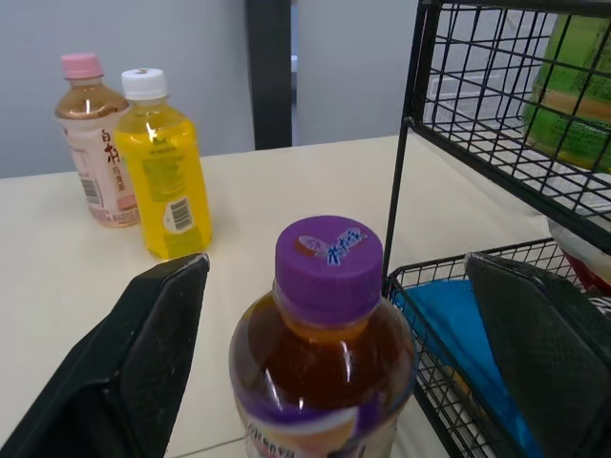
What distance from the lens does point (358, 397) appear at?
101 mm

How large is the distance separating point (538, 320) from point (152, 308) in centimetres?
7.2

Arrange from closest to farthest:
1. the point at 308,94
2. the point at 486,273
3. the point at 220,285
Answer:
the point at 486,273 < the point at 220,285 < the point at 308,94

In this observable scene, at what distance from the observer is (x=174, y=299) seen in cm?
7.5

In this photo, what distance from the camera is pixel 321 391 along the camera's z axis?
0.329 feet

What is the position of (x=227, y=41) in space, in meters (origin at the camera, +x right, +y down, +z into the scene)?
(-0.120, -0.282, 0.559)

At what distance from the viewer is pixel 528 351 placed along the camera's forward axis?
0.074 m

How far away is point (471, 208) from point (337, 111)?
34.6 centimetres

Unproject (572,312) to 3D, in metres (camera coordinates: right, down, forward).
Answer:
(0.046, 0.014, 0.065)

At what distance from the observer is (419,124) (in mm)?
176

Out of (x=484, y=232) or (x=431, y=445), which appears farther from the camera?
(x=484, y=232)

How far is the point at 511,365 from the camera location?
0.262ft

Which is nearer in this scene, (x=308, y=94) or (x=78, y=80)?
(x=78, y=80)

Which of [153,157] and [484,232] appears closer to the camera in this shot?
[153,157]

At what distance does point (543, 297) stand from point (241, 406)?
89mm

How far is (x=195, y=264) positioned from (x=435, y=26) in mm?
143

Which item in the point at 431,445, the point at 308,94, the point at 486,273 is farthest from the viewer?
the point at 308,94

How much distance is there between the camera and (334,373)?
0.101 meters

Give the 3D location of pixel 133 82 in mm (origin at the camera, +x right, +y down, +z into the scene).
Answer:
(-123, -103, 261)

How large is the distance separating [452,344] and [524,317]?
128 mm

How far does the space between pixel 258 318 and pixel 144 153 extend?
0.202 metres

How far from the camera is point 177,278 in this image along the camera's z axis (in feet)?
0.256

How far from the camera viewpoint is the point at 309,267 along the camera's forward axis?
9.0 cm
